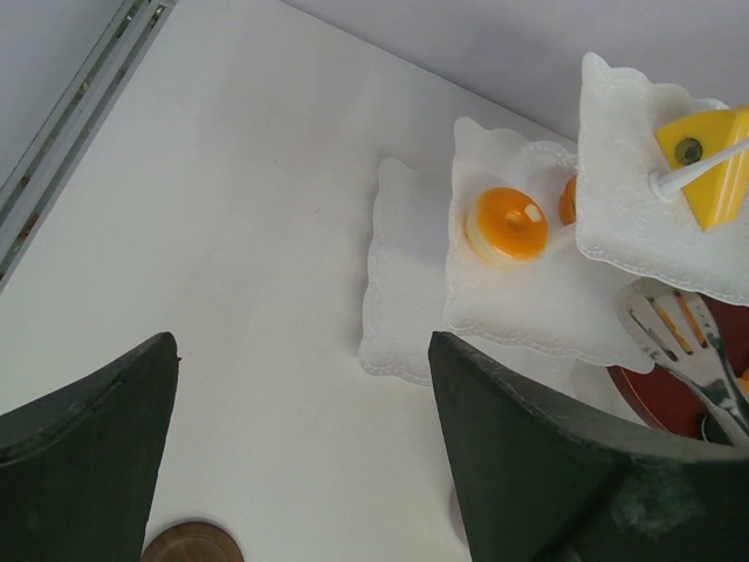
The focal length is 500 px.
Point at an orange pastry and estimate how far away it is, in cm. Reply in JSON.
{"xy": [504, 221], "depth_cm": 40.0}
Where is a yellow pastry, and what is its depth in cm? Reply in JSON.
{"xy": [694, 137], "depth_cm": 31.4}
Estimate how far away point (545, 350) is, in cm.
40.1
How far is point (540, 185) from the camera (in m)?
0.44
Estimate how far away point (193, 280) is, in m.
0.49
